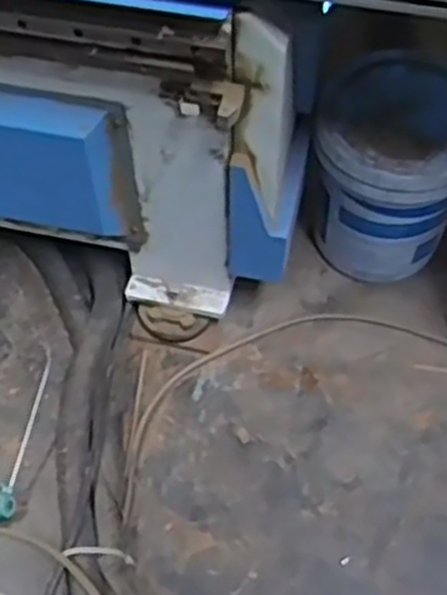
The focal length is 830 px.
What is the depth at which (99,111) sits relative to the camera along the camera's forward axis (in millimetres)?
1302

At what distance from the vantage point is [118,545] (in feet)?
4.677

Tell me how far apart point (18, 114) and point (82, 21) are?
0.263 meters

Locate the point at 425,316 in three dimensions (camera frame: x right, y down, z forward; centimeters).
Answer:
(41.3, 3.8, 170.5)

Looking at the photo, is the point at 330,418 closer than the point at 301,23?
No

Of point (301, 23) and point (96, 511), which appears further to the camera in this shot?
point (96, 511)

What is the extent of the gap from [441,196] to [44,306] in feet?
2.690

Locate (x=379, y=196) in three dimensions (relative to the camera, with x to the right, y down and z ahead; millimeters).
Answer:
(279, -180, 1493)

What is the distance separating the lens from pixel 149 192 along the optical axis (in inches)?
57.70

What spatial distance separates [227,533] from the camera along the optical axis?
4.895ft

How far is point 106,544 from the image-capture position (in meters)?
1.419

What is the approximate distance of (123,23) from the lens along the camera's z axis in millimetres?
1117

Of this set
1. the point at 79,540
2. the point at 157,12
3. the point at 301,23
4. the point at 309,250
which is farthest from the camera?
the point at 309,250

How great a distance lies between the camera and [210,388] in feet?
5.391

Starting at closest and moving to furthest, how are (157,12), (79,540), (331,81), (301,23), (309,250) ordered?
(157,12)
(301,23)
(79,540)
(331,81)
(309,250)

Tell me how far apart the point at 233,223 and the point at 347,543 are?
1.971 ft

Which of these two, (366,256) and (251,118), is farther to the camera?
(366,256)

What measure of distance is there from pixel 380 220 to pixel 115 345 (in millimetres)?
571

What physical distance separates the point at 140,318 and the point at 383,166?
0.574 m

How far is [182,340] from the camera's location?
5.507ft

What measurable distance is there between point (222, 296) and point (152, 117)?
0.471 meters

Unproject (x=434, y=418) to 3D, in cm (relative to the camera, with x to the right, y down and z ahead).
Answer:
(40.4, 23.3, 160.3)

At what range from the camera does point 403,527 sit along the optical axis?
4.915ft
